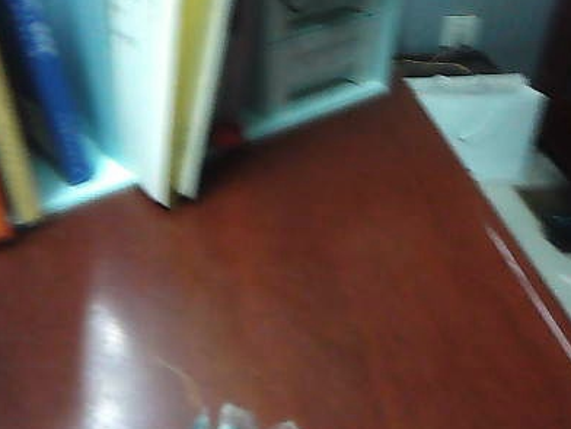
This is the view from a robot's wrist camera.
> closer to camera: the point at x=13, y=388 or the point at x=533, y=32? Format: JSON
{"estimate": "point at x=13, y=388"}
> what depth is the point at x=233, y=148 at
Measure in metres. Format: JSON
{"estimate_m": 0.475}
> How far is the point at x=38, y=120 from where the picture was taken? Measure in metres. Format: JSON
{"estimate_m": 0.402}
> The point at x=15, y=362 further away than the point at x=347, y=95? Format: JSON
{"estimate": false}
> Determine whether the point at x=322, y=388 is located at a distance greater than 0.5 metres from the camera. Format: JSON
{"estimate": false}
